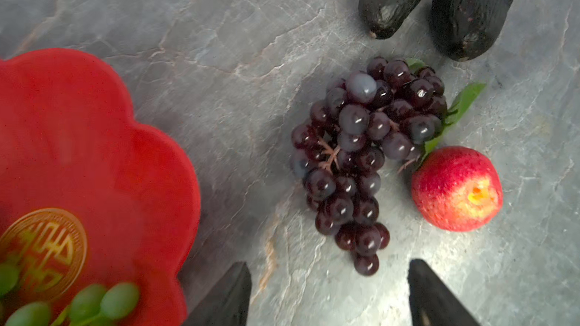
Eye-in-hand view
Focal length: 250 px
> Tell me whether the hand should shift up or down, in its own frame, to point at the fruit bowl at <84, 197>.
down
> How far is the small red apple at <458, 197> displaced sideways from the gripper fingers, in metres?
0.088 metres to the right
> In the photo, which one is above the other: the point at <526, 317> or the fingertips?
the fingertips
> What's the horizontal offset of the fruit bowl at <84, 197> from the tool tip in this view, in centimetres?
17.4 centimetres to the left
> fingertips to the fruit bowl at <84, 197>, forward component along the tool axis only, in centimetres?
8.5 centimetres
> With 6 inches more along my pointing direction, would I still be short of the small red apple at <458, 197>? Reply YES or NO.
NO
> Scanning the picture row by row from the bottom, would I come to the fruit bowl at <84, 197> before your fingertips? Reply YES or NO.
NO
